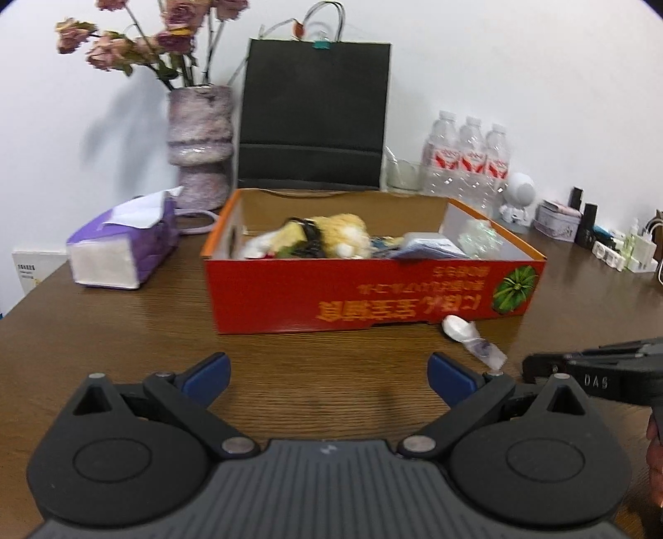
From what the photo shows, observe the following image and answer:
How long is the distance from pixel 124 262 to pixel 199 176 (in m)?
0.30

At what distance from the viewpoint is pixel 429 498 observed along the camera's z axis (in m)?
0.04

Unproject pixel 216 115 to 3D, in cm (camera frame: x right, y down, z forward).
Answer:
(-20.2, -29.2, 47.0)

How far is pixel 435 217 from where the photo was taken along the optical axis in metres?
0.47

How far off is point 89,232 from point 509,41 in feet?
2.81

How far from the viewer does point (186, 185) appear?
52.6cm

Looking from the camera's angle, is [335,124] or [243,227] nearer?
[243,227]

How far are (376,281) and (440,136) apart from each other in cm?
46.5

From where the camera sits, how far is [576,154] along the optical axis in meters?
0.57

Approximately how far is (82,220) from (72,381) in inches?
28.66

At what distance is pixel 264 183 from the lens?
0.52 meters

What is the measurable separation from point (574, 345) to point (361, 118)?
0.46 meters

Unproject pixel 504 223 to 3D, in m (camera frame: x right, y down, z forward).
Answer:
(0.402, -0.128, 0.624)

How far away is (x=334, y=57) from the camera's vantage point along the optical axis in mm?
432

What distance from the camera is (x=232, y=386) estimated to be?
0.662 ft

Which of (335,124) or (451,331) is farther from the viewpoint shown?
(335,124)

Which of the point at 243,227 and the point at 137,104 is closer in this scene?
the point at 243,227

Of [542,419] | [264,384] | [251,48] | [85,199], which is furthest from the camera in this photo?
[85,199]

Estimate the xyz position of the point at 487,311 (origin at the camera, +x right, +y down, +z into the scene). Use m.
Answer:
(0.161, 0.033, 0.286)

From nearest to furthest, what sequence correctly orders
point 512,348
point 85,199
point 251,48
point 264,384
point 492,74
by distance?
point 264,384, point 512,348, point 251,48, point 492,74, point 85,199

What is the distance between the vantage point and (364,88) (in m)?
0.45

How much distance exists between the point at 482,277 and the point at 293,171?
14.84 inches

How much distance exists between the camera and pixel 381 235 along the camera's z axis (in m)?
0.47
